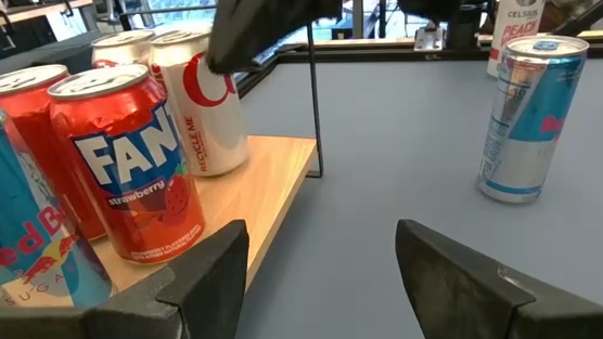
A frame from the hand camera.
Say the depth of the white-and-red can near (200, 98). 27.9 cm
Can you tell me which is farther away, the spot at (555, 186) or the red Fanta can near (130, 164)? the spot at (555, 186)
Of the two, the spot at (326, 94) and the spot at (358, 232), which one is farther back? the spot at (326, 94)
